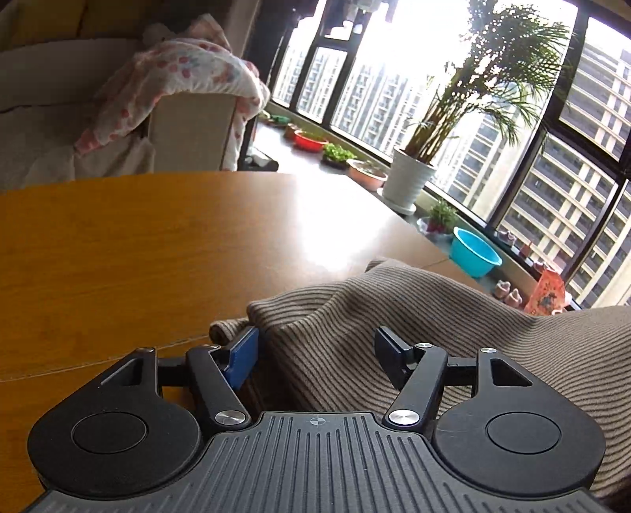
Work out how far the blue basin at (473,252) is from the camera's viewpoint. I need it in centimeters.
The blue basin at (473,252) sits about 159.9 centimeters away.
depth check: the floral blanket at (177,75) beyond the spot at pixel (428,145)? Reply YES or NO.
NO
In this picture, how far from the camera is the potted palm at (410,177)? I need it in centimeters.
Maybe 184.1 centimeters.
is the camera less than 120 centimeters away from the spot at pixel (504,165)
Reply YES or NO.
NO
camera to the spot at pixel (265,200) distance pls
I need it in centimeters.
The depth is 37.2 centimeters.
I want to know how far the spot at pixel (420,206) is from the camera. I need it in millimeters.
Depth: 2085 millimeters.
